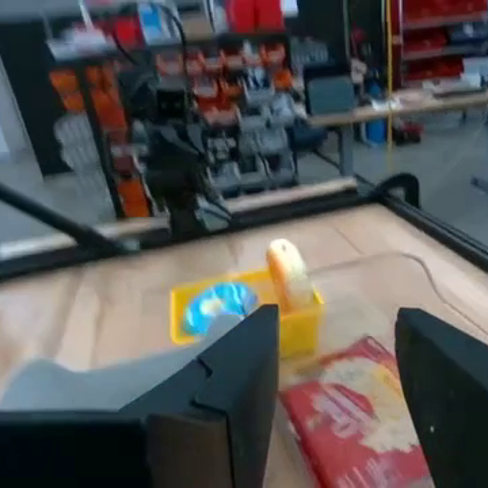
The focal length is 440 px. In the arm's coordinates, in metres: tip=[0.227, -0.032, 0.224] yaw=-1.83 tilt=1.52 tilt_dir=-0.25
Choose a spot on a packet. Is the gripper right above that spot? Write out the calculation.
Packet: at (353, 399)
Going straight down, the gripper lands: below the image
Error right in the image ~ 0.011 m
Error up in the image ~ 0.165 m
Image right, in the arm's axes = (cos(yaw), sin(yaw)) = (cos(-1.83), sin(-1.83)) = (-0.256, -0.967)
Image up, in the arm's axes = (-sin(yaw), cos(yaw)) = (0.967, -0.256)
Move = error right * image right + error up * image up = 0.011 * (-0.256, -0.967) + 0.165 * (0.967, -0.256) = (0.157, -0.053) m
Goal = tip + move = (0.227, -0.032) + (0.157, -0.053) = (0.384, -0.085) m
Length of the move = sqrt(0.157**2 + (-0.053)**2) = 0.166 m
Lined up (within 0.02 m)? 0.166 >= 0.02, so no
